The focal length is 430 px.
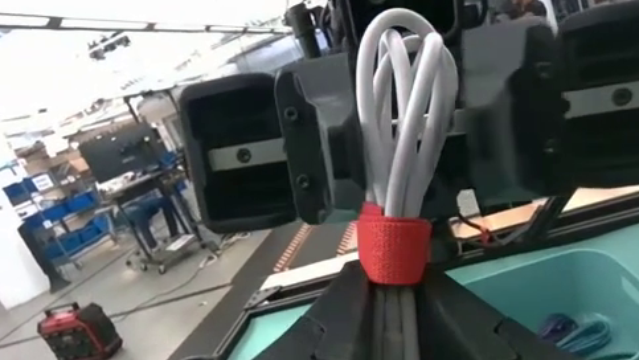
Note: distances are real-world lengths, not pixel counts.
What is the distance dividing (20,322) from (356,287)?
551.2 cm

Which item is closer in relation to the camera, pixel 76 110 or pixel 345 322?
pixel 345 322

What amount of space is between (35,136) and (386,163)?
6014 millimetres

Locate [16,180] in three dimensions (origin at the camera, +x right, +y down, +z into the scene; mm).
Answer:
(-3403, 17, 5080)

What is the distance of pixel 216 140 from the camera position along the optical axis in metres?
0.177

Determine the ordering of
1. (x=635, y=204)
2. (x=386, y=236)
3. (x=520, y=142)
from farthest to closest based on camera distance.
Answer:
(x=635, y=204)
(x=520, y=142)
(x=386, y=236)

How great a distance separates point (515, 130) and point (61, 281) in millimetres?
6107

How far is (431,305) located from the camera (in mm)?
81

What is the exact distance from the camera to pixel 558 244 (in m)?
0.598

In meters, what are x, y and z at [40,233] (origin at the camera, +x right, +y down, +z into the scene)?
(-3.213, 0.628, 5.150)

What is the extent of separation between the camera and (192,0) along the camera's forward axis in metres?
4.884

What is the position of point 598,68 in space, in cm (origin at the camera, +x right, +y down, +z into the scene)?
(9.6, -3.9, 14.2)

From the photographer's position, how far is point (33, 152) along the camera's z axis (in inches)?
202.56

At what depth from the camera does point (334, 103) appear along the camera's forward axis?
0.142 m

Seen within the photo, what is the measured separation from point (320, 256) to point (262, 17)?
3263 millimetres

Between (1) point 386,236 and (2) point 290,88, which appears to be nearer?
(1) point 386,236

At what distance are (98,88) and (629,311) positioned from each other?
229.78 inches

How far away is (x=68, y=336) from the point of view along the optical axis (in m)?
3.021

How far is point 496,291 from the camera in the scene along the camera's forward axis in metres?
0.463

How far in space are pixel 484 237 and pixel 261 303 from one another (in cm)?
42.2

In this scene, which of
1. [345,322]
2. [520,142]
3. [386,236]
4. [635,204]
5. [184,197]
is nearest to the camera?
[345,322]

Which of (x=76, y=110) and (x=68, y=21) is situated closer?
(x=68, y=21)

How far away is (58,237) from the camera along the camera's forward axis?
17.091ft
